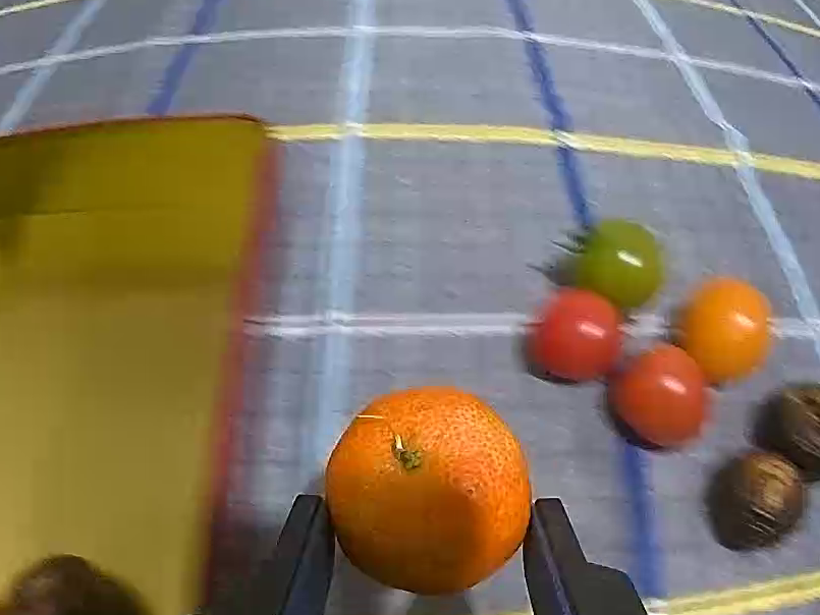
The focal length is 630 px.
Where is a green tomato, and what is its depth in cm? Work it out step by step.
Pixel: (617, 256)
Opposite edges: (579, 240), (662, 283)
Apparent span = √((662 - 579)² + (283 - 240)²) = 93 px
Actual span ≈ 3.4 cm
Distance = focal length · actual span / apparent span = 630 · 3.4 / 93 = 23.0 cm
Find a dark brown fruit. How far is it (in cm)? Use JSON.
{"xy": [810, 431], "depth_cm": 18.6}
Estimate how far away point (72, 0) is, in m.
0.38
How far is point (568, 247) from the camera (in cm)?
25.2
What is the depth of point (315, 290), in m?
0.23
